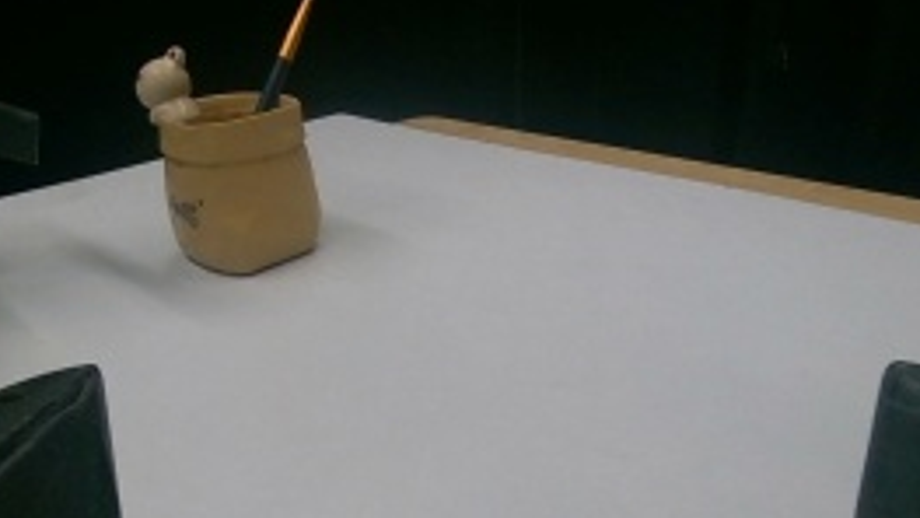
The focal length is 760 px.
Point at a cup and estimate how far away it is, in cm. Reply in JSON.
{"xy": [239, 169], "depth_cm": 36.6}
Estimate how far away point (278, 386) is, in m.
0.291
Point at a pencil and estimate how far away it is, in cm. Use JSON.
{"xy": [271, 103], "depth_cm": 39.2}
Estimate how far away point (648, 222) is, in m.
0.409
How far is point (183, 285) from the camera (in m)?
0.386
